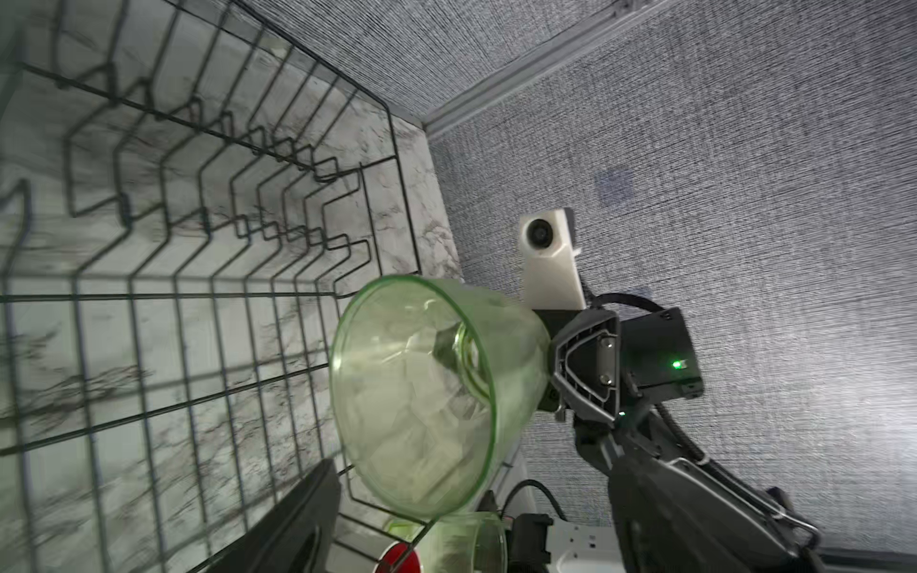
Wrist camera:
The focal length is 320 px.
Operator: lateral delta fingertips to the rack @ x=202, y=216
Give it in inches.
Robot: 9.7 inches to the left
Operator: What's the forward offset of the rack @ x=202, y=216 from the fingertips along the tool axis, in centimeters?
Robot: approximately 23.7 centimeters
